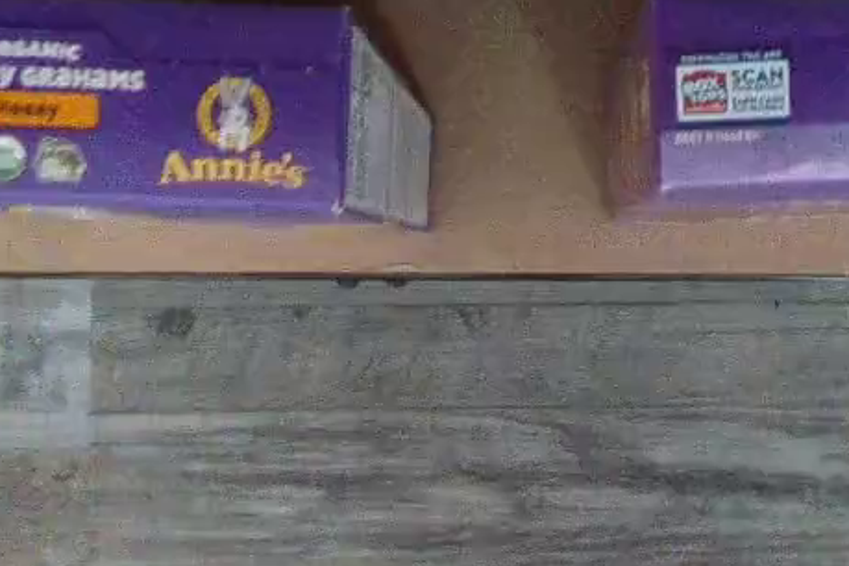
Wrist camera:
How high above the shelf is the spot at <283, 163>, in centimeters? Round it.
Its height is 20 centimeters.

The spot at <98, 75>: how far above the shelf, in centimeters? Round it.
Its height is 20 centimeters.

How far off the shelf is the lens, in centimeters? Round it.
The camera is at 45 centimeters.

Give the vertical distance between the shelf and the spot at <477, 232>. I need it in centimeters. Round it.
Its height is 0 centimeters.

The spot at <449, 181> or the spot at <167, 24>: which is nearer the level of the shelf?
The spot at <449, 181> is lower.

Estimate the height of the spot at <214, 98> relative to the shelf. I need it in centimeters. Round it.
Its height is 20 centimeters.

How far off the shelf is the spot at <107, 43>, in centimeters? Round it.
It's 20 centimeters up.

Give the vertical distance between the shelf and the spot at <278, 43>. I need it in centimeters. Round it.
It's 20 centimeters up.

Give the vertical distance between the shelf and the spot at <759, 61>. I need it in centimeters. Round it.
Its height is 20 centimeters.

